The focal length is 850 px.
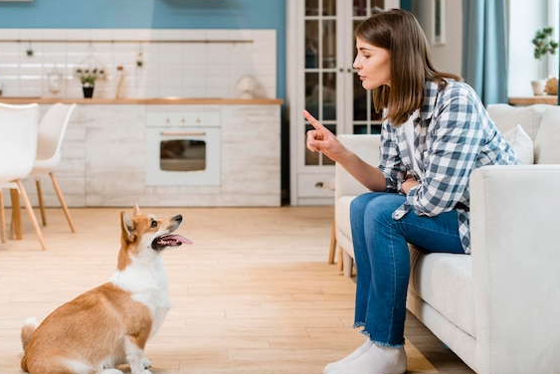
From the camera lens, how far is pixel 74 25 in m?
7.00

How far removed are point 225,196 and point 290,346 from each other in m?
3.98

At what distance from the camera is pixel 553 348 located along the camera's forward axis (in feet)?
6.26

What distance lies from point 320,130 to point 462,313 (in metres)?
0.67

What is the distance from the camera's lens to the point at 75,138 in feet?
21.3

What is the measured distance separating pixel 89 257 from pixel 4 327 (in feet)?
4.71

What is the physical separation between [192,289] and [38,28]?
419 centimetres

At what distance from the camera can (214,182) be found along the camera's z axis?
6.59m

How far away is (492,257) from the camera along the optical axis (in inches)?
74.2

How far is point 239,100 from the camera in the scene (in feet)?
21.5

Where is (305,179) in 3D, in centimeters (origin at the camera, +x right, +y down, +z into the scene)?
(21, -6, 674)

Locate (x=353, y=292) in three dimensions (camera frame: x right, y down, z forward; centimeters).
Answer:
(30, 44, 350)

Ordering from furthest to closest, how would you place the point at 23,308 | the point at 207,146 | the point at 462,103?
the point at 207,146
the point at 23,308
the point at 462,103

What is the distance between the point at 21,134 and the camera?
4.40 meters

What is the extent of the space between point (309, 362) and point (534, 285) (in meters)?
0.82

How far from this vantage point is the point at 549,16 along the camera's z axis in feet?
16.8

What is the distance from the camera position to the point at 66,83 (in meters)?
7.04

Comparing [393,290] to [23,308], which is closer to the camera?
[393,290]

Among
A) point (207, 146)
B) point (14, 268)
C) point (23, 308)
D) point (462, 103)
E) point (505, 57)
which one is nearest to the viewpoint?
point (462, 103)

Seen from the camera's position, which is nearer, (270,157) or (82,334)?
(82,334)

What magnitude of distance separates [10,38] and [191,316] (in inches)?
183

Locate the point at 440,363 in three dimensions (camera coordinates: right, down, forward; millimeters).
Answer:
(469, 517, 2490)
